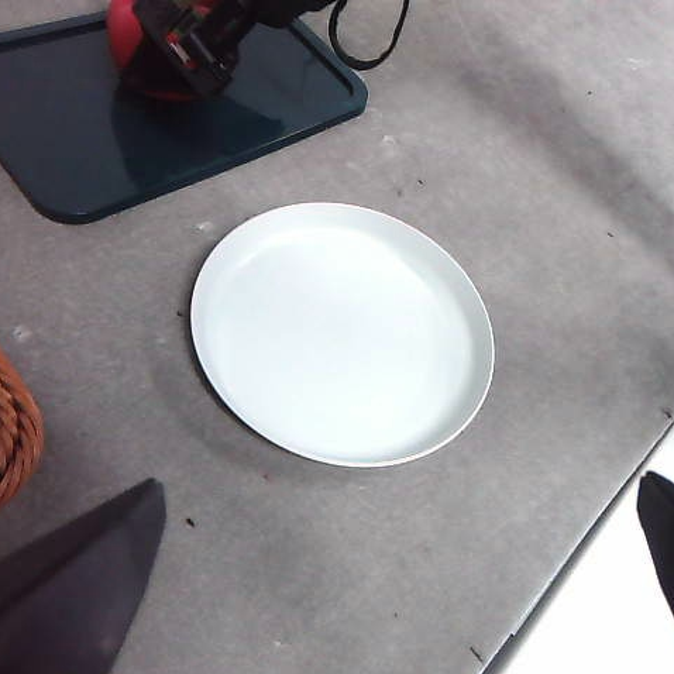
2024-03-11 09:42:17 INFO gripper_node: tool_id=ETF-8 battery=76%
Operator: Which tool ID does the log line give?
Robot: ETF-8
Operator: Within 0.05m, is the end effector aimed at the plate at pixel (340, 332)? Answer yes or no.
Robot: No
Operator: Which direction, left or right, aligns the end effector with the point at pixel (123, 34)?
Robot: Left
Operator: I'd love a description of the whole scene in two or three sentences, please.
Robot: A grey, slightly speckled tabletop fills most of the view, with a shallow white dish near the middle. At the upper left, a dark blue tray lies under a rounded red object and a black device with a cord or strap, and part of a brown woven item shows at the left edge. Dark gripper fingers poke in at the bottom left and the right edge.
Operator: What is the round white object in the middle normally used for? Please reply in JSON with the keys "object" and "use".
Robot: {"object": "plate", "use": "holding or serving food"}
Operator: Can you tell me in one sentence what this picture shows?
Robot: An empty white round plate sits on a grey surface, with a dark tray holding something red behind it and gripper fingers at the lower corners.
